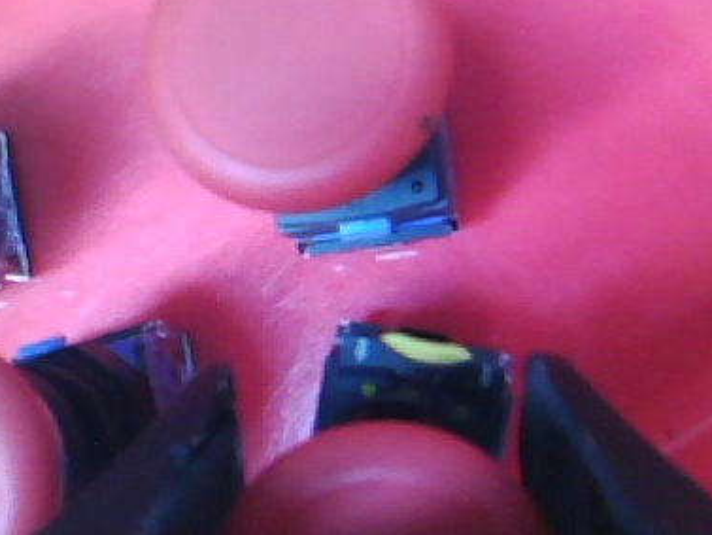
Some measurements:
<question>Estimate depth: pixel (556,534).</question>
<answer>10.0 centimeters.</answer>
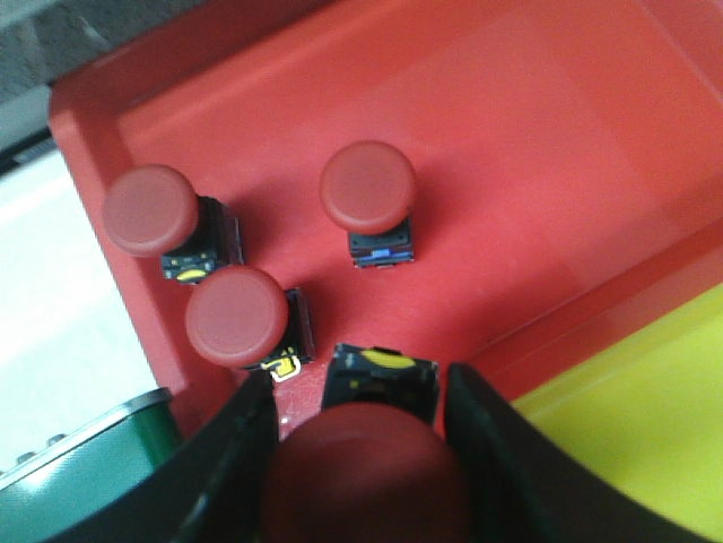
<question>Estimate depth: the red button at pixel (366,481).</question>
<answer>8.8 centimeters.</answer>
